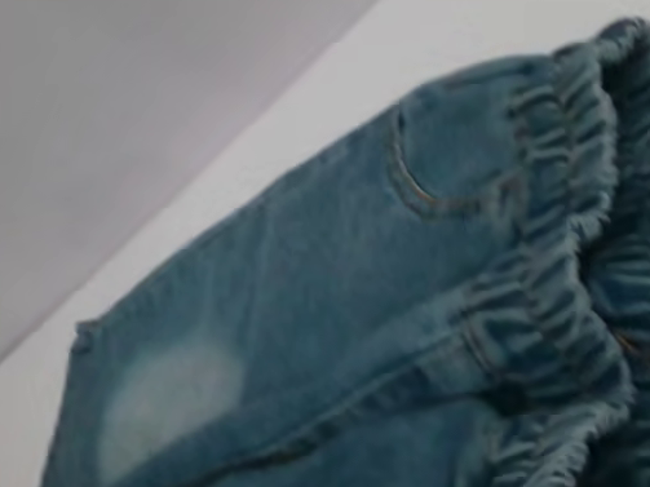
In the real scene, pixel x=82, y=415 and pixel x=455, y=221 are separated by 35 cm, point to point.
The distance separating pixel x=250, y=159 and pixel x=94, y=230 is roughly 20 cm.
The distance between the lens and pixel x=601, y=17 is 31 cm.
Seen from the camera, of pixel x=455, y=221 and pixel x=82, y=415 the further one is pixel x=82, y=415.
The z-distance from the camera to pixel x=94, y=230 is 65 cm.
Pixel x=250, y=159 is at a depth of 52 cm.
From the viewpoint of this photo, pixel x=26, y=162 is 58 cm away.
